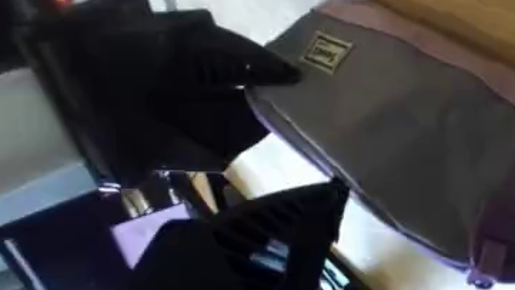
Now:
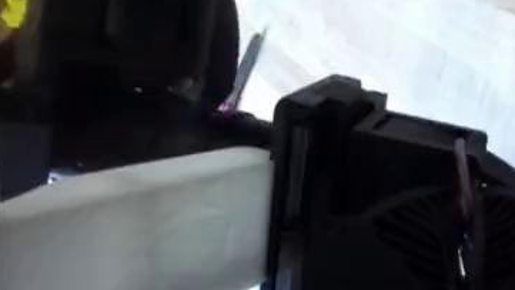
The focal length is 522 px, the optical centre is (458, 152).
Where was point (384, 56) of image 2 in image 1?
out of view
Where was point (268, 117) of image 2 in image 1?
hidden
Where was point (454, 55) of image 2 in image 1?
out of view
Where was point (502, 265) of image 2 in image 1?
on the gripper
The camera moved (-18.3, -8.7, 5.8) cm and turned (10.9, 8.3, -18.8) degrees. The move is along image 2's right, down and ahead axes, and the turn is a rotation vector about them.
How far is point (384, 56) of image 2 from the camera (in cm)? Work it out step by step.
In image 1: out of view, so can't triangulate
Depth by eye ~ 45.8 cm
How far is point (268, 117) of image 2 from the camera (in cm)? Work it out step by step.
In image 1: hidden, so can't triangulate
Depth by eye ~ 61.7 cm
